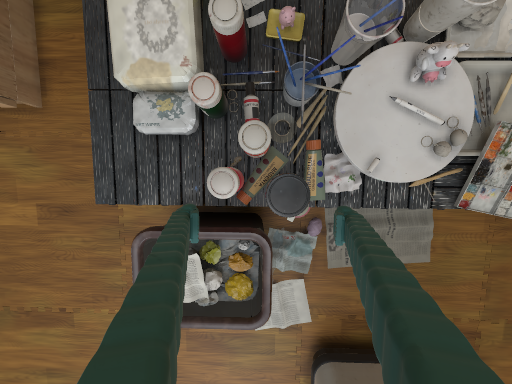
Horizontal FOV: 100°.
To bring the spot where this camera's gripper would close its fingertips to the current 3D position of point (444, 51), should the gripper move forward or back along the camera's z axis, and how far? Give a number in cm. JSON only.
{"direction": "forward", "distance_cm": 8.8}

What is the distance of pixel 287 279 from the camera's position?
2.369 ft

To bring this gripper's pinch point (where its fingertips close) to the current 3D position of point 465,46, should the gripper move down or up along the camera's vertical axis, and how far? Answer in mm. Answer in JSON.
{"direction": "up", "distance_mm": 303}

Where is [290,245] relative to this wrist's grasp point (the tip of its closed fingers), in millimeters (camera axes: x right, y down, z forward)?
(95, 127, 377)

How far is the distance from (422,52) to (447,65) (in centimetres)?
5.2

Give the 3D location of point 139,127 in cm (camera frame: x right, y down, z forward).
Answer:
(-27.1, -15.0, 50.1)

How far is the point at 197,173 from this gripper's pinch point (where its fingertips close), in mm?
304

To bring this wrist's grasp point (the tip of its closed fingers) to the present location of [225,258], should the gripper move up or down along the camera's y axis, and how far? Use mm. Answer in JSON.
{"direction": "down", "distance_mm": 111}

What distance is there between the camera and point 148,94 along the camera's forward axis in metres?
0.492

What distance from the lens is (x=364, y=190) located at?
537 mm

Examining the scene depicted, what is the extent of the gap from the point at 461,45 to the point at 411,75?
7.8 centimetres

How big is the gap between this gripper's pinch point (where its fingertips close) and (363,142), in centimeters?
31.4

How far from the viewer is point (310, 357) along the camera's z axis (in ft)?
2.457

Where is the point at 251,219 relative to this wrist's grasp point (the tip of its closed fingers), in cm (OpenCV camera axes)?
(-2.6, 3.4, 28.7)

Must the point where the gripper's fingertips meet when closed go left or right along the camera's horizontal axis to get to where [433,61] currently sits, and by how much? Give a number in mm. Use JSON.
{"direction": "right", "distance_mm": 324}

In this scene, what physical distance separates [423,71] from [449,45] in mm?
64

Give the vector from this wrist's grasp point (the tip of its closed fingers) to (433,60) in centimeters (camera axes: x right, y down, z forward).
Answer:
(32.3, -29.1, 11.0)

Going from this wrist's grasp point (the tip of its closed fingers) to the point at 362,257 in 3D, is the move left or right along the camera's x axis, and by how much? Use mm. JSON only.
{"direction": "right", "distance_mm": 58}

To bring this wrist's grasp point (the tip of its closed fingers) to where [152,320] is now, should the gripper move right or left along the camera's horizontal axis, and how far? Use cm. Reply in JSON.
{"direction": "left", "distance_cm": 5.1}

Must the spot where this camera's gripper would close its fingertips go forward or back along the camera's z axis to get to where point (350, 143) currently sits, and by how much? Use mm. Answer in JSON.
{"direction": "forward", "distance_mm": 170}
